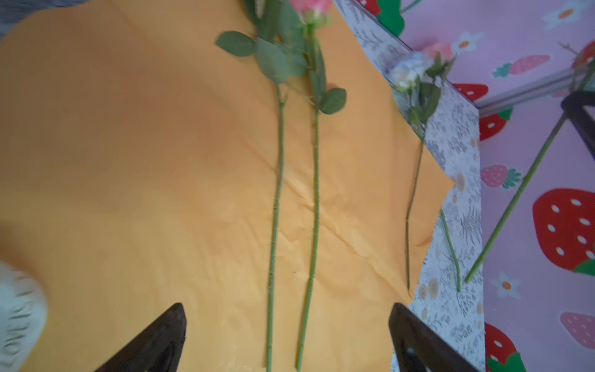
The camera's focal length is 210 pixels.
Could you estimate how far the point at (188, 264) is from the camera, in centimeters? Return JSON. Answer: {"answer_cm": 21.2}
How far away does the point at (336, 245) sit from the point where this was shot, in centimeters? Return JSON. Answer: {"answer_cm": 30.9}
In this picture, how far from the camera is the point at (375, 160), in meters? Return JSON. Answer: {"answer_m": 0.366}
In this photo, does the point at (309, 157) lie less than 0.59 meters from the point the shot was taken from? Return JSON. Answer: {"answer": true}
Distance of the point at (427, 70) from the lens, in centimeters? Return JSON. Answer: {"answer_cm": 40.1}
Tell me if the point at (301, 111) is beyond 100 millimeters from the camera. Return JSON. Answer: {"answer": true}
